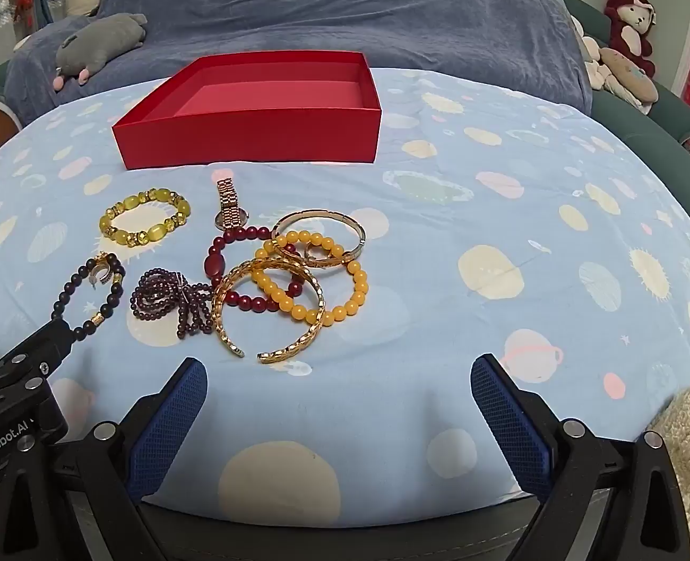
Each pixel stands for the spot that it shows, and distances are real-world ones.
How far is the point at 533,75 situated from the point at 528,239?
3.451 ft

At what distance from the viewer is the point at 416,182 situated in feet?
0.83

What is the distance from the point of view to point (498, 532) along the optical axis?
0.10m

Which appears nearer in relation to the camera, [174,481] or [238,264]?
[174,481]

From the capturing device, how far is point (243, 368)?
15.0 centimetres

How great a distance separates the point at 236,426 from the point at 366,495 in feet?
0.21

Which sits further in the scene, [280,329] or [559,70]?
[559,70]

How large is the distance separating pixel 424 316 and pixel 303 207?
11.3 centimetres

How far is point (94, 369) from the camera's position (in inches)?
5.42

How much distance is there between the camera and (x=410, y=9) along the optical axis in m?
0.93

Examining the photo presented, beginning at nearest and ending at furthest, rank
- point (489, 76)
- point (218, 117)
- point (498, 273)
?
point (498, 273), point (218, 117), point (489, 76)

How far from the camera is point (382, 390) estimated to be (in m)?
0.15

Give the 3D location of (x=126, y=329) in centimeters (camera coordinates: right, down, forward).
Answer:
(-12.4, 2.9, 15.6)

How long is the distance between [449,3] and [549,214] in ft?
4.18

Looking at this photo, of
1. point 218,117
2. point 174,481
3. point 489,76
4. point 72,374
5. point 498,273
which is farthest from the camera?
point 489,76

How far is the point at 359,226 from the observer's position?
0.21 m

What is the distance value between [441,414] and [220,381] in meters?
0.11

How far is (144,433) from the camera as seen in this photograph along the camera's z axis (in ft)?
0.22

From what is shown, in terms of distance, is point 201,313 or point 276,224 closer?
point 201,313

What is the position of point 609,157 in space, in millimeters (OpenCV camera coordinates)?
(422, -190, 368)

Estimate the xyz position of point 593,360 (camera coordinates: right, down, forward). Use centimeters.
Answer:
(15.5, 5.1, 15.8)

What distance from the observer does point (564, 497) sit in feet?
0.14

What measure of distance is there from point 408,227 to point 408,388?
0.371 feet
